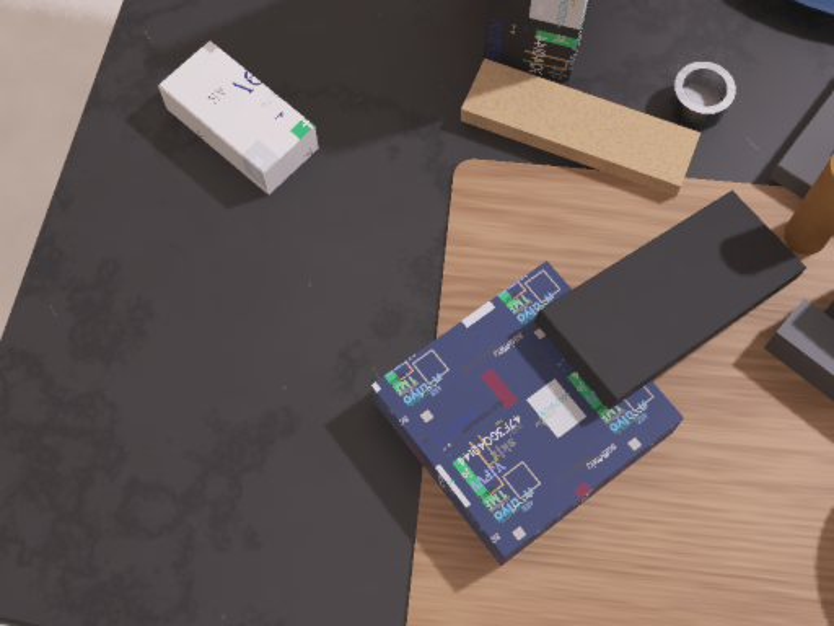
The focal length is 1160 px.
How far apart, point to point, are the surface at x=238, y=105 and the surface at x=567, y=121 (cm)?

17 cm

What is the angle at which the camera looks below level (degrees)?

68 degrees

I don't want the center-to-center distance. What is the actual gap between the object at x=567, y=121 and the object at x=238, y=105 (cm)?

7 cm

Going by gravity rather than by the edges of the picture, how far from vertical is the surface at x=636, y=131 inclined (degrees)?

90 degrees

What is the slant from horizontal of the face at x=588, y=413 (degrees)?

0 degrees

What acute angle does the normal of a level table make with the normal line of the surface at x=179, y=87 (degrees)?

1 degree

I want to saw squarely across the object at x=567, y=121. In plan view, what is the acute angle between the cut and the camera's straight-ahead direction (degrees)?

22 degrees

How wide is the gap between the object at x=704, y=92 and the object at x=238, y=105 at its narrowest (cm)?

18 cm

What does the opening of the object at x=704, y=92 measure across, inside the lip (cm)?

2 cm

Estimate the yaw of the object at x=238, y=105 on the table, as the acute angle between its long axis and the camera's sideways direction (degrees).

42 degrees

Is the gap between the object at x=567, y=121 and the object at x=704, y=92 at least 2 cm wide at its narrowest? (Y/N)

N

